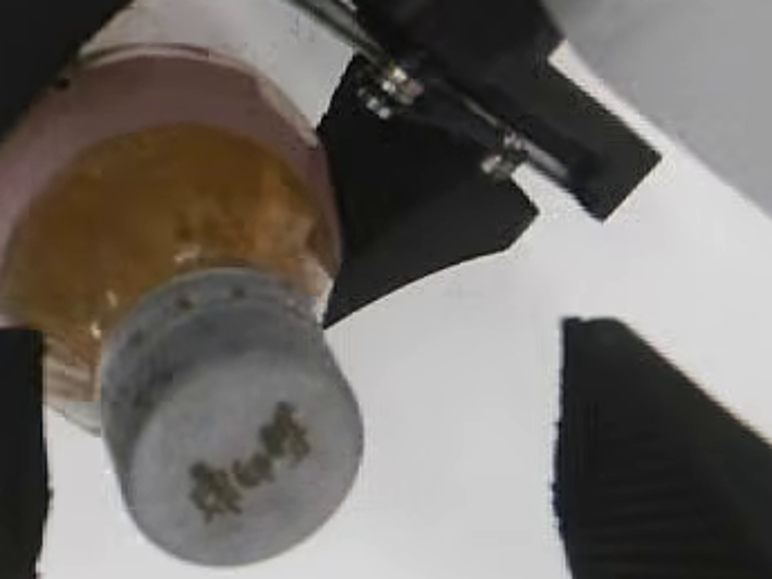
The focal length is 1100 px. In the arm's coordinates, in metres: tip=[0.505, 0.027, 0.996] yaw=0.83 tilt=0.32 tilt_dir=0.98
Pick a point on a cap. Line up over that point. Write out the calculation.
Cap: at (232, 414)
Where the gripper would land: (276, 354)
Error right in the image: about -0.007 m
Error up in the image: about -0.005 m
Image right, in the arm's axes = (cos(yaw), sin(yaw)) = (cos(0.83), sin(0.83)) = (0.675, 0.738)
Image up, in the arm's axes = (-sin(yaw), cos(yaw)) = (-0.738, 0.675)
Move = error right * image right + error up * image up = -0.007 * (0.675, 0.738) + (-0.005) * (-0.738, 0.675) = (-0.001, -0.009) m
Goal = tip + move = (0.505, 0.027) + (-0.001, -0.009) = (0.504, 0.018) m
Distance to move = sqrt((-0.001)^2 + (-0.009)^2) = 0.009 m
Lined up before the move (within 0.02 m)? 0.009 < 0.02, so yes
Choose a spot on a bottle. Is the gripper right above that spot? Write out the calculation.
Bottle: at (160, 212)
Where the gripper would land: (276, 354)
Error right in the image: about -0.007 m
Error up in the image: about 0.006 m
Image right, in the arm's axes = (cos(yaw), sin(yaw)) = (cos(0.83), sin(0.83)) = (0.675, 0.738)
Image up, in the arm's axes = (-sin(yaw), cos(yaw)) = (-0.738, 0.675)
Move = error right * image right + error up * image up = -0.007 * (0.675, 0.738) + 0.006 * (-0.738, 0.675) = (-0.009, -0.001) m
Goal = tip + move = (0.505, 0.027) + (-0.009, -0.001) = (0.496, 0.026) m
Distance to move = sqrt((-0.009)^2 + (-0.001)^2) = 0.009 m
Lined up (within 0.02 m)? 0.009 < 0.02, so yes
